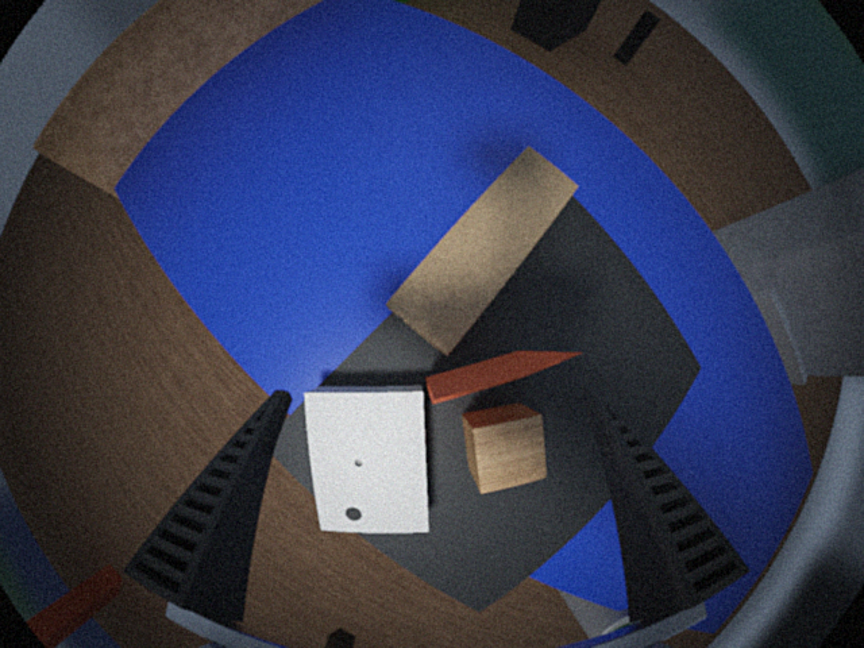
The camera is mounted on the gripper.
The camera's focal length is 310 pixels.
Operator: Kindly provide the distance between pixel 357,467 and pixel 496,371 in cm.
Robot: About 14.6 cm.
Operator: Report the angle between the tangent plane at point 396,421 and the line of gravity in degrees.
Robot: About 90°.
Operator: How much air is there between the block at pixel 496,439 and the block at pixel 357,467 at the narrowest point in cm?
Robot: About 3.8 cm.
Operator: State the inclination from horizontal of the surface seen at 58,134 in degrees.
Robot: About 90°.
